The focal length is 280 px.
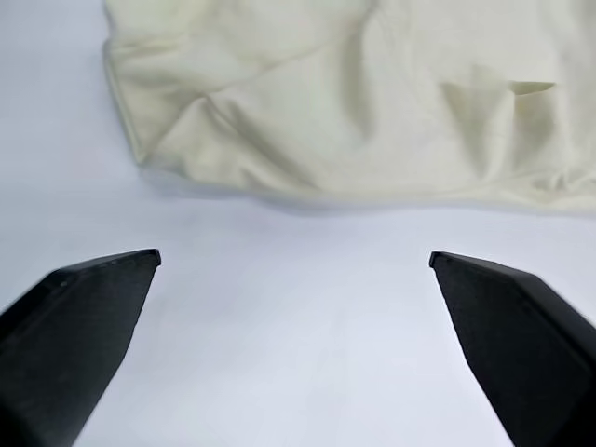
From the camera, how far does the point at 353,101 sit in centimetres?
14.3

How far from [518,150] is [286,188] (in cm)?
14.3

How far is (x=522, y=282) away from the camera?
6.2 cm

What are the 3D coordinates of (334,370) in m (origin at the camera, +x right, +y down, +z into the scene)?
(0.019, 0.069, 0.148)

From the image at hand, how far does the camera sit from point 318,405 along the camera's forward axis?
0.15 m

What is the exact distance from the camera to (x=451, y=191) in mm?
161

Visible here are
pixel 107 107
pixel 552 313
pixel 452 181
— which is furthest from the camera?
pixel 452 181

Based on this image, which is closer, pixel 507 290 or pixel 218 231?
pixel 507 290

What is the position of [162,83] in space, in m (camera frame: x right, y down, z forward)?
(-0.061, -0.070, 0.128)

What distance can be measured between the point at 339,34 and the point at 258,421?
0.646 ft

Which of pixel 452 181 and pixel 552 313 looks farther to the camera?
pixel 452 181

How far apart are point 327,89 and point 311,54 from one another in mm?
19

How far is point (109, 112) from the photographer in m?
0.12

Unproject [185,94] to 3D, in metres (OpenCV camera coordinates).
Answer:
(-0.052, -0.066, 0.131)

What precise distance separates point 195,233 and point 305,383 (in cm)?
9.4

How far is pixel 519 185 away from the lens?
16.9 cm

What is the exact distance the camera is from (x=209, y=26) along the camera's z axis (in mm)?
132

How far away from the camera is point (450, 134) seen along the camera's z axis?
0.16 m

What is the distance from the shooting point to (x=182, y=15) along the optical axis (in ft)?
0.42

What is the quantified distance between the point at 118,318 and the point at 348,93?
5.41 inches

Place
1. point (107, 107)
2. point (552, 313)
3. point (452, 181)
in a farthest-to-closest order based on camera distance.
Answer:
point (452, 181) → point (107, 107) → point (552, 313)

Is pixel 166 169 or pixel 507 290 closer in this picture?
pixel 507 290
